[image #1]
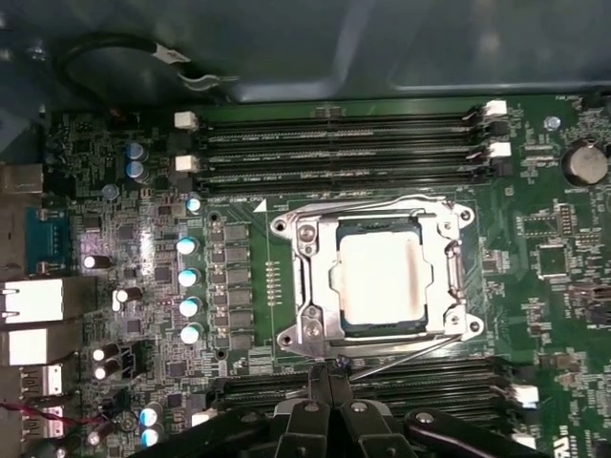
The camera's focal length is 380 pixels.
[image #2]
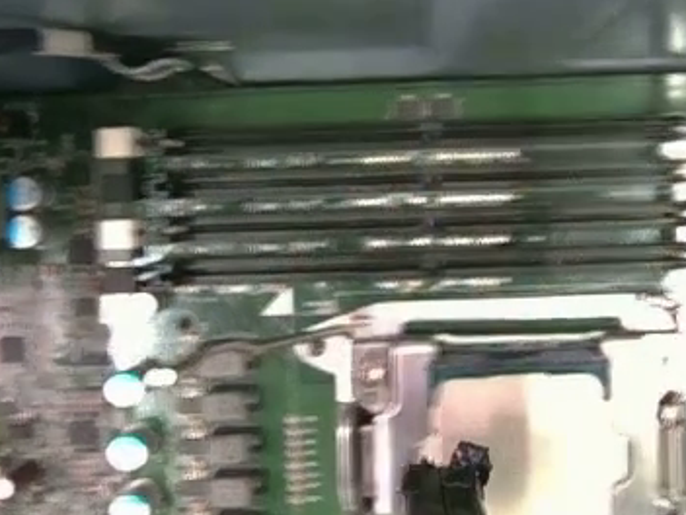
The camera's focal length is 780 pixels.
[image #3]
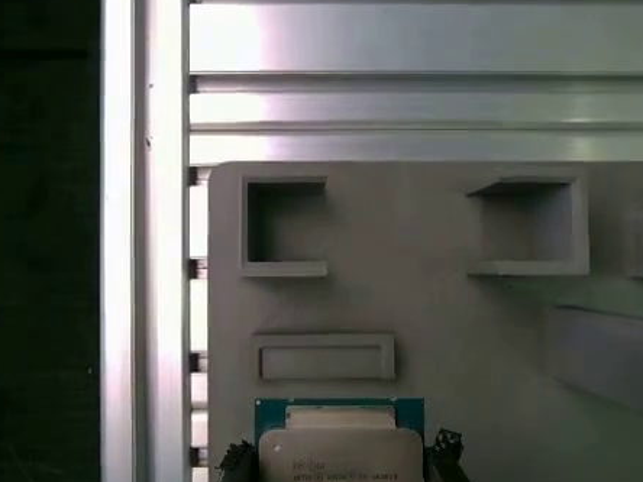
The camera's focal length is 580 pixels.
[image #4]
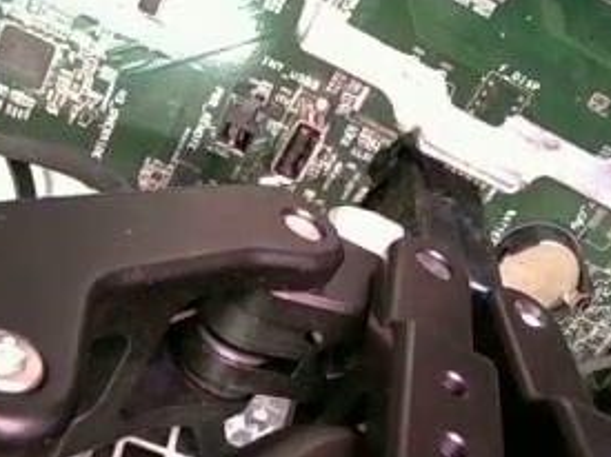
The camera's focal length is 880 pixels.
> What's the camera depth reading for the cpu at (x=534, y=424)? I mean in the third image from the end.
18.3 centimeters
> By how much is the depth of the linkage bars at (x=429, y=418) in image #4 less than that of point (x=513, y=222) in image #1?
10.9 centimeters
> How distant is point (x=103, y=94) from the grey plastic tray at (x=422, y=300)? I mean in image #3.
16.2 centimeters
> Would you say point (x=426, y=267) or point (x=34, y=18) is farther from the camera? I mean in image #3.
Point (x=34, y=18)
